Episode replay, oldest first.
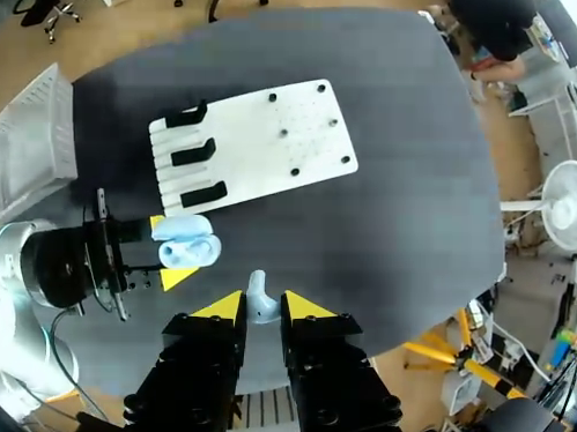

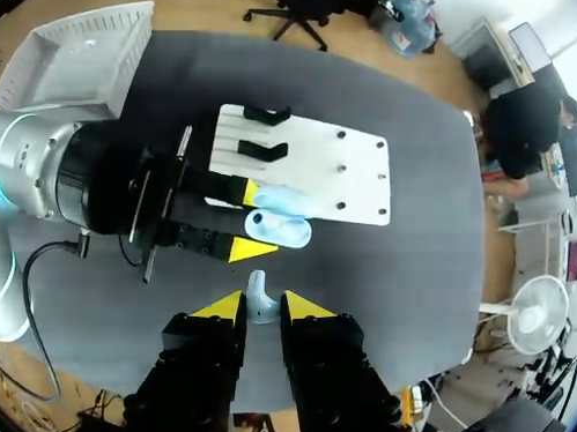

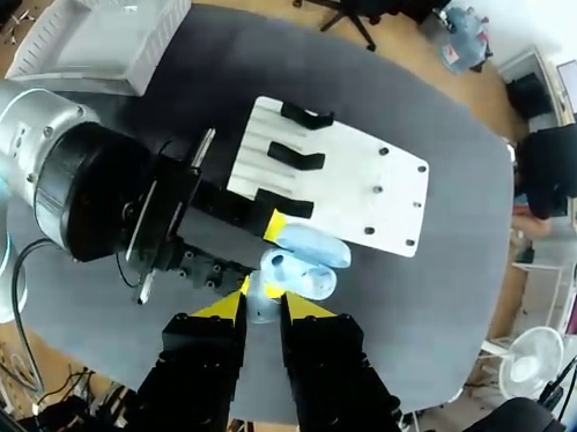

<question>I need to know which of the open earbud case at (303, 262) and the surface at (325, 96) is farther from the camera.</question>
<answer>the surface at (325, 96)</answer>
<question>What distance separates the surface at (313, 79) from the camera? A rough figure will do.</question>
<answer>about 13 in</answer>
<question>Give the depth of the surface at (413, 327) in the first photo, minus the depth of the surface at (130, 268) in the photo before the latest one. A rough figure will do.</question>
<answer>4 in</answer>
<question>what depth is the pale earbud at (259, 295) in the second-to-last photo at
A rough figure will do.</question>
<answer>about 4 in</answer>
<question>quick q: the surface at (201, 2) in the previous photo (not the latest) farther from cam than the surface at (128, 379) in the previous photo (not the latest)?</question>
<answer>yes</answer>
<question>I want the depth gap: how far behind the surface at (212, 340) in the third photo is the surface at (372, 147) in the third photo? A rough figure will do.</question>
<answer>about 11 in</answer>
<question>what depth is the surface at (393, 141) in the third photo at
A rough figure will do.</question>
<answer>about 14 in</answer>
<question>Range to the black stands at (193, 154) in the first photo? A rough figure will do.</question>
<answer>about 12 in</answer>
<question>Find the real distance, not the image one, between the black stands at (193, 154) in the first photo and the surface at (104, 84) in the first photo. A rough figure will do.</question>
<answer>about 10 in</answer>
